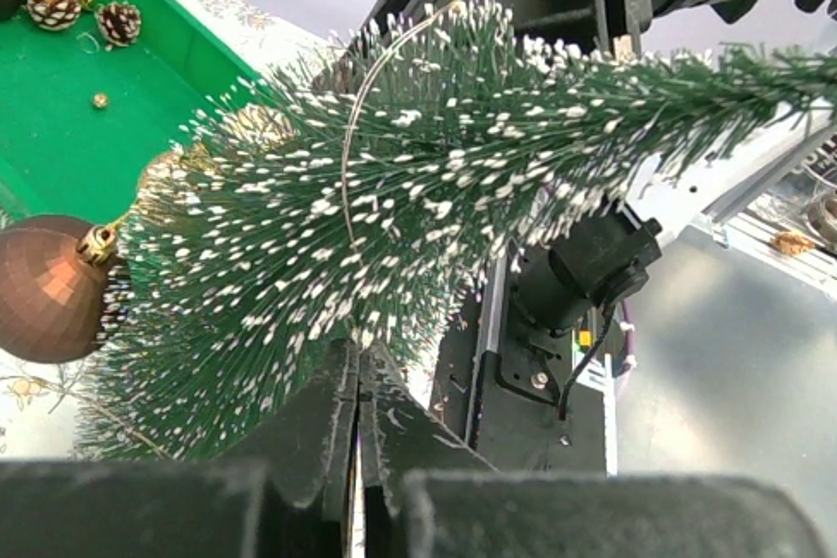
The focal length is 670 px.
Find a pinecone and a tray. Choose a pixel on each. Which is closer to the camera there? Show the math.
Pinecone: at (119, 19), depth ≈ 61.6 cm
Tray: at (2, 91), depth ≈ 55.0 cm
Comparison: 55.0 < 61.6
Closer: tray
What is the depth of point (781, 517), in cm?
3.3
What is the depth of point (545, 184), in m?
0.13
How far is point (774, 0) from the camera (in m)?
0.71
